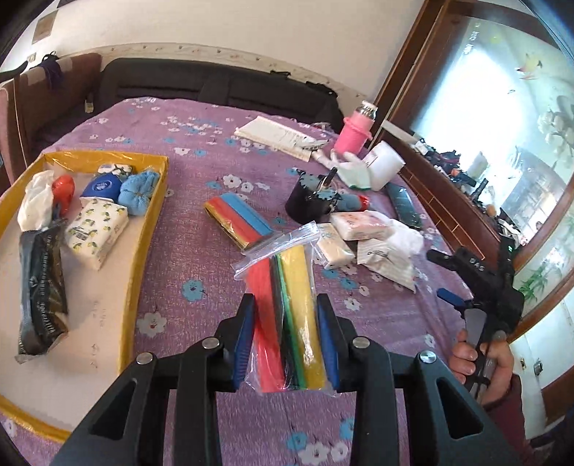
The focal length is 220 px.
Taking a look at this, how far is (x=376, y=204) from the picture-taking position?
467 mm

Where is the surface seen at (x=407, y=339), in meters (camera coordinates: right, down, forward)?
(0.154, 0.133, 0.230)

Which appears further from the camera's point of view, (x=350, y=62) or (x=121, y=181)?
(x=350, y=62)

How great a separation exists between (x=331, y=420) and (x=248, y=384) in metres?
0.079

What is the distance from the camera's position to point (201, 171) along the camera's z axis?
317 mm

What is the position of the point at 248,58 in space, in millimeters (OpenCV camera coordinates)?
(-280, -1281, 1258)

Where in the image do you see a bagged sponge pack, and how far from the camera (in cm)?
(287,306), 10.8 cm

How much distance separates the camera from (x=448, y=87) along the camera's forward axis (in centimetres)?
107.2

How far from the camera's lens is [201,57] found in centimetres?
115.6

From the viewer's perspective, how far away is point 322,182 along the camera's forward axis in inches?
12.18

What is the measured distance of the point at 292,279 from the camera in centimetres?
11.4

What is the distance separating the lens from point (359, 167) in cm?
47.8

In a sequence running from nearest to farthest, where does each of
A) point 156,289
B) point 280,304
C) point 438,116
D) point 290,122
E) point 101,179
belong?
point 280,304 → point 156,289 → point 101,179 → point 290,122 → point 438,116

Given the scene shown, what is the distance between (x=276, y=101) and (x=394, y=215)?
127.9 cm

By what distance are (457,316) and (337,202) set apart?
313mm

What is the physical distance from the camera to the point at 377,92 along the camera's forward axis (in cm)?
159.5

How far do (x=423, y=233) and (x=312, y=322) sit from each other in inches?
18.62

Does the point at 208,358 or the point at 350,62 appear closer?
the point at 208,358
